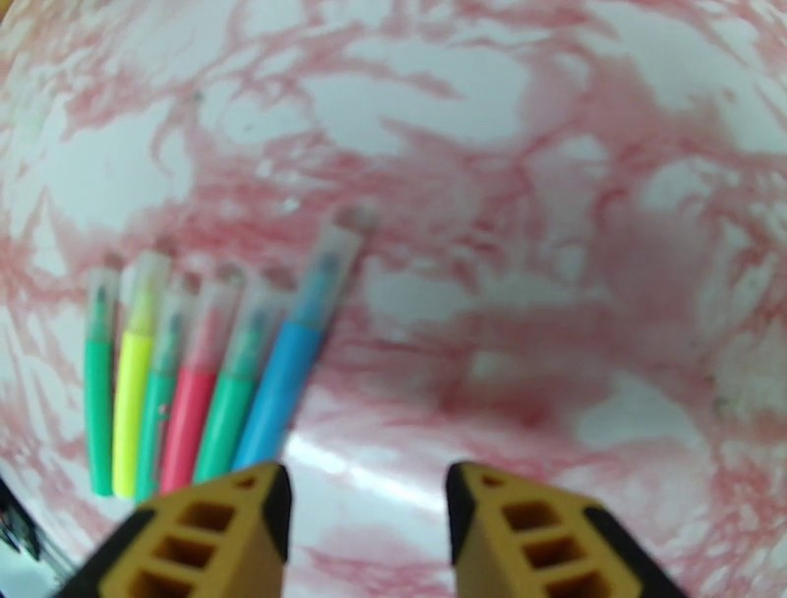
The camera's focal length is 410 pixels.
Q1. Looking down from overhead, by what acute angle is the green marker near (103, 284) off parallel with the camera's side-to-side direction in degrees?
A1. 81

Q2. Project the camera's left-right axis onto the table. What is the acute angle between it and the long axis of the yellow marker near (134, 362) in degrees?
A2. 74

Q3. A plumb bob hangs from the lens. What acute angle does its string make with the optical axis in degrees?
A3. 10

